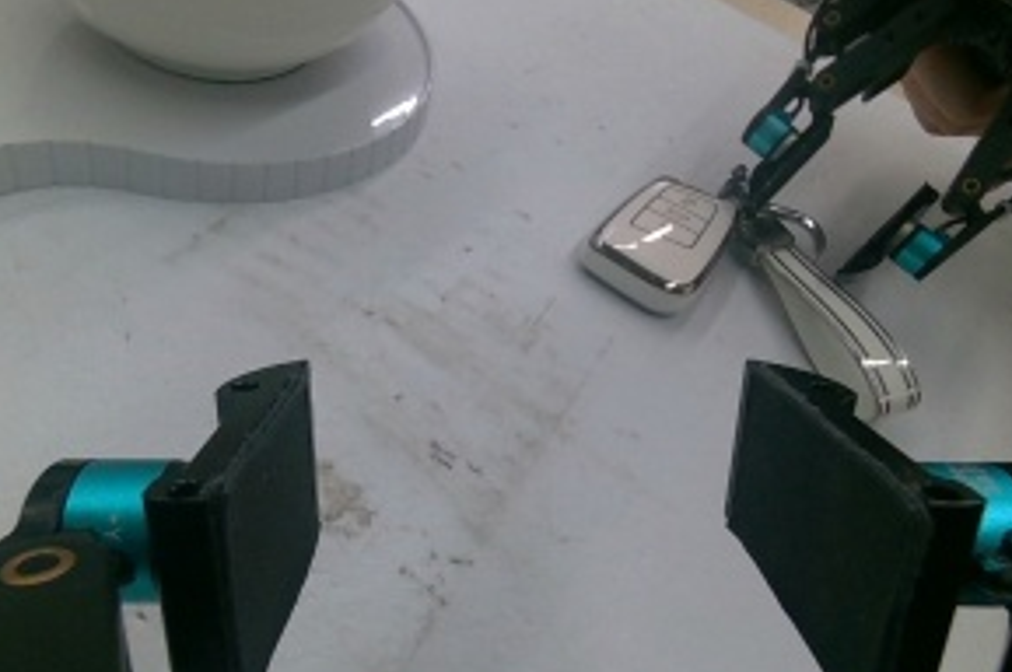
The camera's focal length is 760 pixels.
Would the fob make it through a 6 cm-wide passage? Yes
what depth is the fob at 26.1 cm
